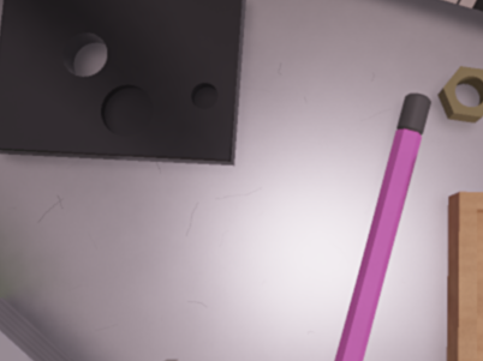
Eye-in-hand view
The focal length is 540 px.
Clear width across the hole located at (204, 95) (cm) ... 0.9 cm
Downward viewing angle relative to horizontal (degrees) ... 79°
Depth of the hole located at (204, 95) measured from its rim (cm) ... 0.5 cm
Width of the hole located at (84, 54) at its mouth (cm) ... 1.5 cm
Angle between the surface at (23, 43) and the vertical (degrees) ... 90°
